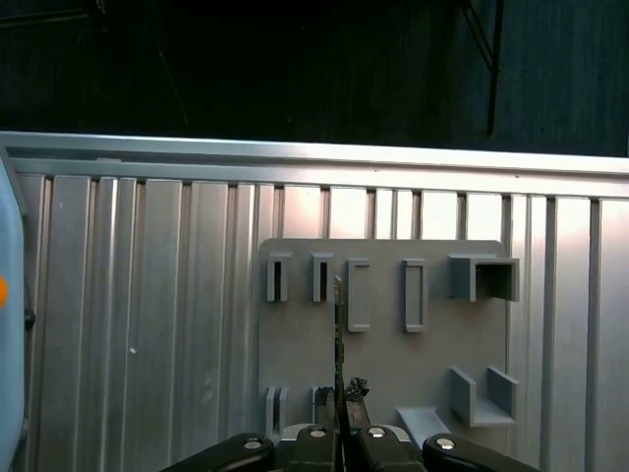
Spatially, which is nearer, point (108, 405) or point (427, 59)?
point (108, 405)

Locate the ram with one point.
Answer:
[339, 334]

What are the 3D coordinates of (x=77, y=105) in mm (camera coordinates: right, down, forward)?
(-704, -404, 1149)

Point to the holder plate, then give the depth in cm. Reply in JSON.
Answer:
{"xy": [433, 354], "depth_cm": 32.6}

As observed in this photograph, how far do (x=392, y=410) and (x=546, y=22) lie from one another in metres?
1.38

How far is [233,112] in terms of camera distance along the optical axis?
1.15 meters

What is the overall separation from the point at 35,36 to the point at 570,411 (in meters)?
1.53

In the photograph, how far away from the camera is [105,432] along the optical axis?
326 mm

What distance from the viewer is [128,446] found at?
0.33 meters

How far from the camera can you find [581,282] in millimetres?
336

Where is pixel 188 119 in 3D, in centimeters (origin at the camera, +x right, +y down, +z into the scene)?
(-37.1, -36.1, 115.1)

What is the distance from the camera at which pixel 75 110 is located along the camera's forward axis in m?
1.15

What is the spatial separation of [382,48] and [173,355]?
1.14 metres

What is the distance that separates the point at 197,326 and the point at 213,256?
6.1 centimetres

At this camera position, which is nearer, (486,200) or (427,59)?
(486,200)

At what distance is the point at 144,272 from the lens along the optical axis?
12.94 inches

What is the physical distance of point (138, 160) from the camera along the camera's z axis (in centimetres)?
33.5

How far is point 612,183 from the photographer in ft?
1.11

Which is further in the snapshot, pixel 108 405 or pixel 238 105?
pixel 238 105
